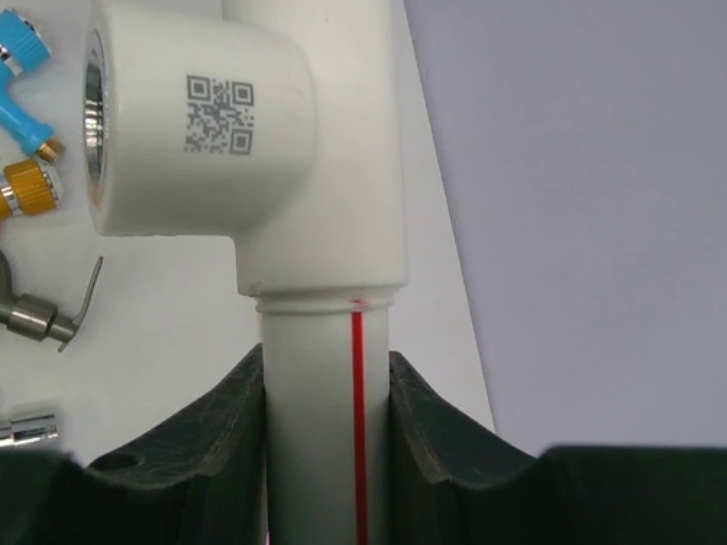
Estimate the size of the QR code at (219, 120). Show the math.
Actual size ≈ 1.1 cm
Endpoints: (218, 152), (221, 79)
Size in pixels = √((221 - 218)² + (152 - 79)²) = 73 px
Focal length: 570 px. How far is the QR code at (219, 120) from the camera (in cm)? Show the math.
Distance = focal length · actual size / size in pixels = 570 · 1.1 / 73 = 8.6 cm
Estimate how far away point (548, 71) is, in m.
0.538
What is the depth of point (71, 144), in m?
0.438
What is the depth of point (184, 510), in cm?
5.5
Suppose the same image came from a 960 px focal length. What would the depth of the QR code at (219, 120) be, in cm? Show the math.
Distance = focal length · actual size / size in pixels = 960 · 1.1 / 73 = 14.5 cm
